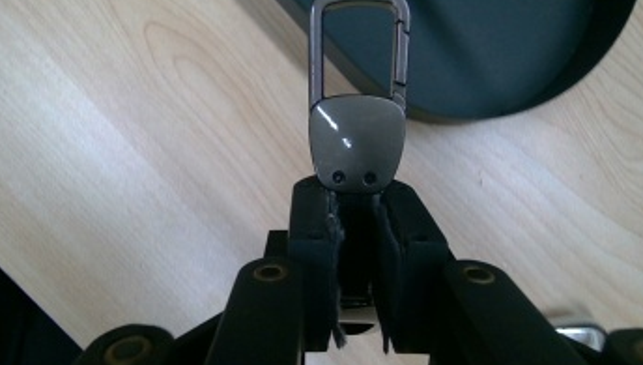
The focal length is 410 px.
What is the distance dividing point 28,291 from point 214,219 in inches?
3.97

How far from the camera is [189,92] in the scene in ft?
0.676

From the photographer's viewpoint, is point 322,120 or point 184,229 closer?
point 322,120

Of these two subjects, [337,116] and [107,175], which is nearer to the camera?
[337,116]

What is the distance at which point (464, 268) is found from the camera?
0.245ft

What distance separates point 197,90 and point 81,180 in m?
0.074

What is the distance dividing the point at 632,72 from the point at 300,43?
0.586ft

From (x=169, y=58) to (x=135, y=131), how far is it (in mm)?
40

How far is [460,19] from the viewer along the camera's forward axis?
0.213m

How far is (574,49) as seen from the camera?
0.217 meters

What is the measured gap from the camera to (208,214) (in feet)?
0.686

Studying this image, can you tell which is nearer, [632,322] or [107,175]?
[107,175]

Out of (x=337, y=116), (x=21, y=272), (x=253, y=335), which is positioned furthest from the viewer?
(x=21, y=272)

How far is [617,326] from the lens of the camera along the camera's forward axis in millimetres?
225

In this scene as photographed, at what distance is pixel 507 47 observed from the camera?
8.46 inches

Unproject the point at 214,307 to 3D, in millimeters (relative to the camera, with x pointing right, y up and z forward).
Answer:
(-56, -66, 210)

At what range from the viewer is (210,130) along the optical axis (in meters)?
0.208

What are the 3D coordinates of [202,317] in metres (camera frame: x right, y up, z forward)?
(-0.062, -0.071, 0.210)

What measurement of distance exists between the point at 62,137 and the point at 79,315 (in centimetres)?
9.1

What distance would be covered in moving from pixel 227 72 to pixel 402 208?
14.8cm

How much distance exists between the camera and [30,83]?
20.1 cm

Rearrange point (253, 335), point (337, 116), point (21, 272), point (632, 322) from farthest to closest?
point (632, 322)
point (21, 272)
point (337, 116)
point (253, 335)

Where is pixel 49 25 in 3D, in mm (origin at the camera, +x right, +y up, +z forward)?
(-134, 77, 200)
